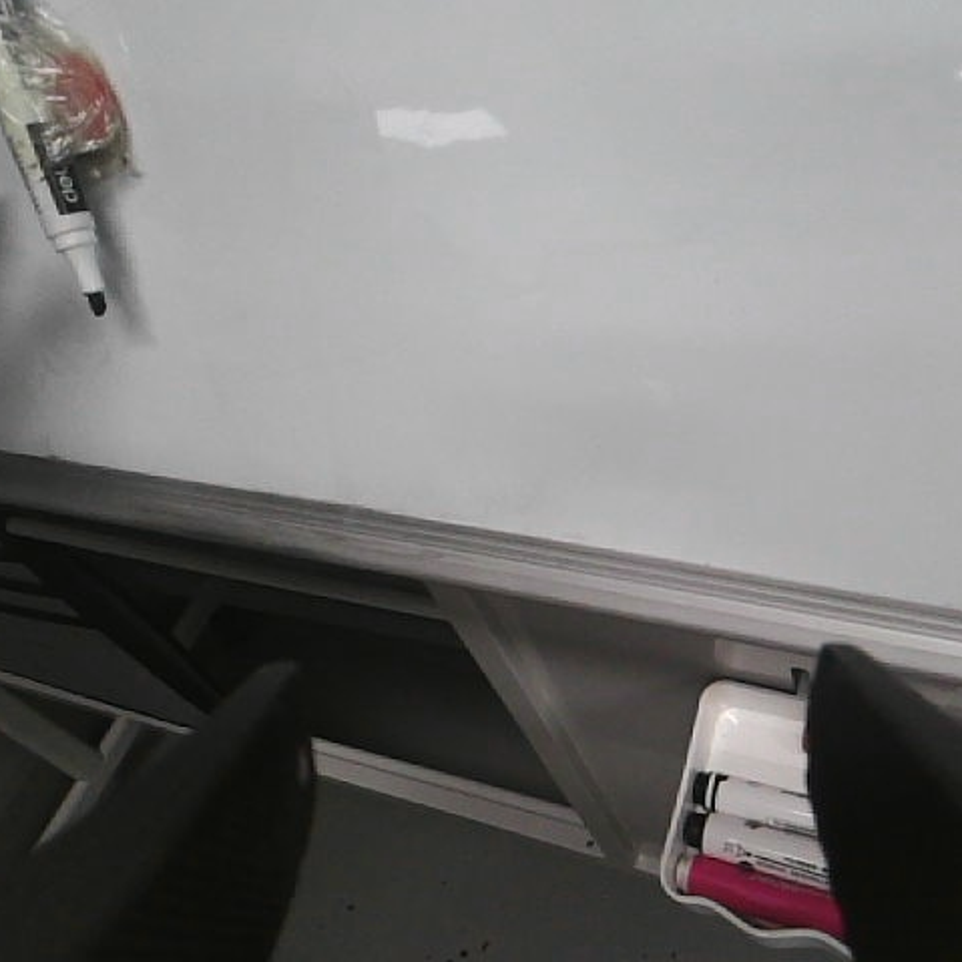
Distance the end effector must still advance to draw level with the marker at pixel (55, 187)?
About 230 mm, forward only.
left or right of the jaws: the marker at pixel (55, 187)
For the marker at pixel (55, 187), it's left.
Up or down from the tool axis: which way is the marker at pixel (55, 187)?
It's up.
